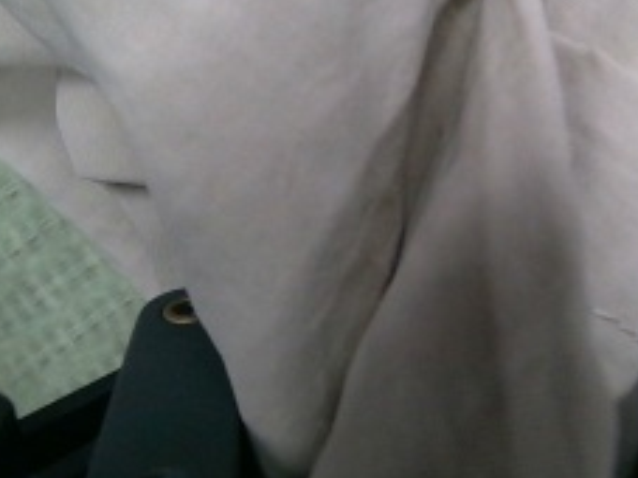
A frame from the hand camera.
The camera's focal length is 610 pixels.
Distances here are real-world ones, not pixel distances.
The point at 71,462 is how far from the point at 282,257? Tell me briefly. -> Best guess: 34 millimetres.
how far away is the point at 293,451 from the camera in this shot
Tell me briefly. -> Approximately 68 millimetres.
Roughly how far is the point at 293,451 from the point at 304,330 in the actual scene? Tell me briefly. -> Roughly 13 millimetres.
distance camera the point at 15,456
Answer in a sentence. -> I'd say 69 millimetres.
